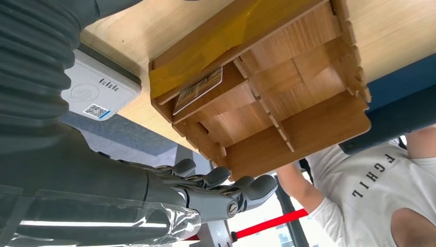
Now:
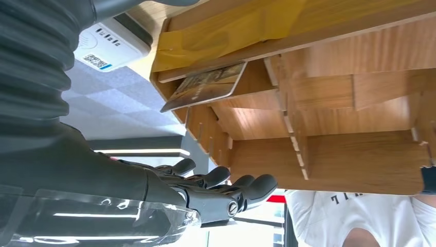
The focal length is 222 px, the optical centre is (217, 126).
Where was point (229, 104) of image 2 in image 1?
[214, 112]
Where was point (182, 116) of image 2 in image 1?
[182, 130]
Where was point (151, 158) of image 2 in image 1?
hidden
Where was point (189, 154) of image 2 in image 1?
hidden
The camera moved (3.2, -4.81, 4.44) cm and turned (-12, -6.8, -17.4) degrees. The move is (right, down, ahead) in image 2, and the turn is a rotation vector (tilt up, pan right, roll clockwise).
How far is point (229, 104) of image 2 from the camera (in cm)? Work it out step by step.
Same point in image 1: (214, 112)
Lens distortion: small
With the camera's turn undone = (214, 112) rotated by (12, 6.8, 17.4) degrees = (252, 68)
Shift in y = 68 - 104 = -36 px
Pixels from centre = 68 - 126 = -58 px
Depth = (focal length · move down - pixels from centre · move ahead) / shift = (222 · (-4.81) - (-58) · 4.44) / (-36) = (-1067.82 - (-257.52)) / (-36) = -810.3 / (-36) = 22.5 cm
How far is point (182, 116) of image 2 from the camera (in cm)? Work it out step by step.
Same point in image 1: (182, 130)
Lens distortion: small
With the camera's turn undone = (182, 130) rotated by (12, 6.8, 17.4) degrees = (215, 77)
Shift in y = 77 - 116 = -39 px
Pixels from centre = 77 - 126 = -49 px
Depth = (focal length · move down - pixels from centre · move ahead) / shift = (222 · (-4.81) - (-49) · 4.44) / (-39) = (-1067.82 - (-217.56)) / (-39) = -850.26 / (-39) = 21.8 cm
